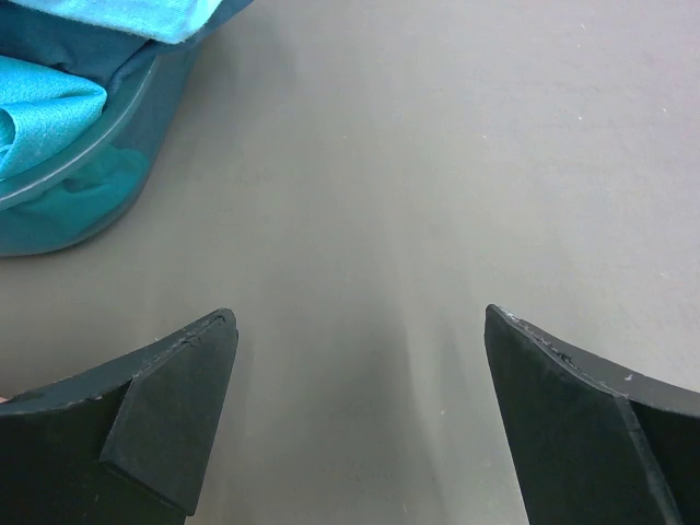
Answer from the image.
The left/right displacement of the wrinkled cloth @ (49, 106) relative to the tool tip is 4 inches to the left.
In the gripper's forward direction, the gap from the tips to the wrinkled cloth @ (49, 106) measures 2 inches.
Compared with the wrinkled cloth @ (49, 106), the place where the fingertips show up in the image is lower.
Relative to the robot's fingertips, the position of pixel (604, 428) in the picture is lower.
